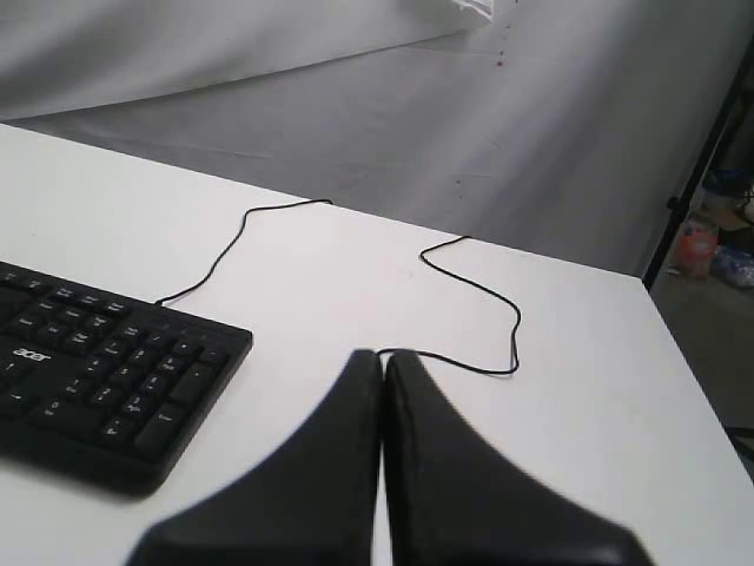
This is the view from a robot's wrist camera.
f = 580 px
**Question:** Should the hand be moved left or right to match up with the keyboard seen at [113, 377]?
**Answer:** left

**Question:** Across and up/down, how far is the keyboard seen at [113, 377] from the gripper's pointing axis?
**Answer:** 0.156 m to the left / 0.115 m down

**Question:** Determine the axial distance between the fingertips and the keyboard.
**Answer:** 0.204 m

